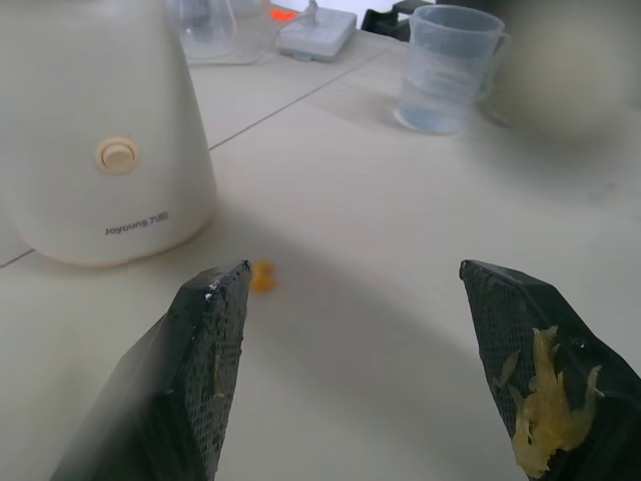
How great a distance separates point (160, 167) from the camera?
24.2 centimetres

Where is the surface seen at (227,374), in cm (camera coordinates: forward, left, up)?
(7.9, 1.8, -2.6)

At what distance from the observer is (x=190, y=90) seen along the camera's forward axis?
254mm

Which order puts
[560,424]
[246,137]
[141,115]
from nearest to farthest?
[560,424]
[141,115]
[246,137]

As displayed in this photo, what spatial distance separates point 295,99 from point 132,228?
0.29 m

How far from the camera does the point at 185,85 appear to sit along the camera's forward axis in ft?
0.81

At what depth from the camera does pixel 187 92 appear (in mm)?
249

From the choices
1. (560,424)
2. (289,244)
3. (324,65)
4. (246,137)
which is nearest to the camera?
(560,424)

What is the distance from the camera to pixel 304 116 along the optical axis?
17.47 inches

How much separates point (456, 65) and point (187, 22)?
363mm

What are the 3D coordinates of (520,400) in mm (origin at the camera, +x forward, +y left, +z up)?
(72, -38, -29)

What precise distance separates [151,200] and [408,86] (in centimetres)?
31.3

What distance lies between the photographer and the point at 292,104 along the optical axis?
0.46m

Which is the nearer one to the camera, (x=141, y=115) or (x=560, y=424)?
(x=560, y=424)

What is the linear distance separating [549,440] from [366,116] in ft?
1.42

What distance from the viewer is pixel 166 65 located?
227mm

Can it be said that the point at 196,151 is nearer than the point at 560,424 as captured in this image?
No

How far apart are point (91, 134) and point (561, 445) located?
9.20 inches

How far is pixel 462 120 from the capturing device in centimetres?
45.2

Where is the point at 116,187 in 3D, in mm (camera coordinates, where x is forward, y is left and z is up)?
(230, 116, 32)

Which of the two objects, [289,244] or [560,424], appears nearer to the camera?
[560,424]

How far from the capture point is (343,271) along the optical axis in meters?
0.28

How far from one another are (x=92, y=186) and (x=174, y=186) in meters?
0.05
